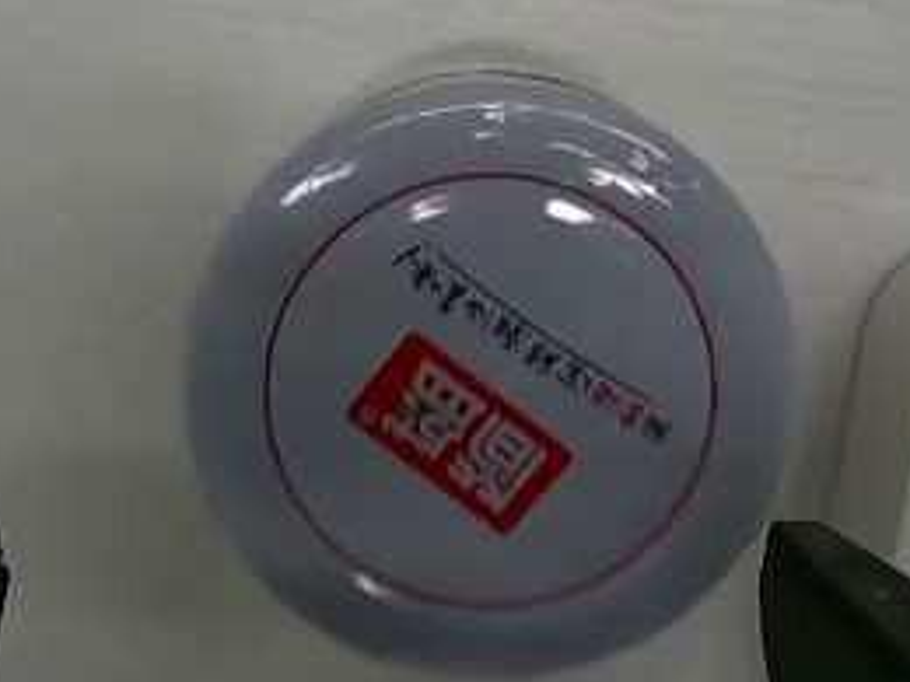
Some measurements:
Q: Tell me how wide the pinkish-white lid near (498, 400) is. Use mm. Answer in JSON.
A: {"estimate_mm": 60}
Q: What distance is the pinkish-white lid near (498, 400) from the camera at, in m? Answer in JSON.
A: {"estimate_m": 0.134}
